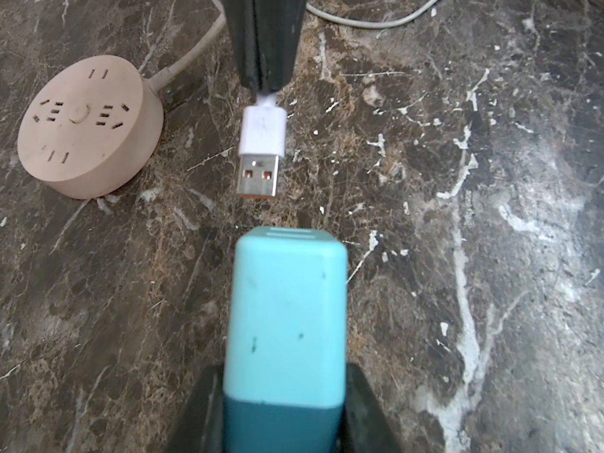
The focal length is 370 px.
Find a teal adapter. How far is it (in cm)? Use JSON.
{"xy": [286, 338], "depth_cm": 7.8}
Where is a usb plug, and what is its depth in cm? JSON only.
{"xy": [264, 121], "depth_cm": 11.5}
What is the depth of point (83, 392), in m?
0.208
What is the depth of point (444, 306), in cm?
18.3
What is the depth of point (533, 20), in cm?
23.9
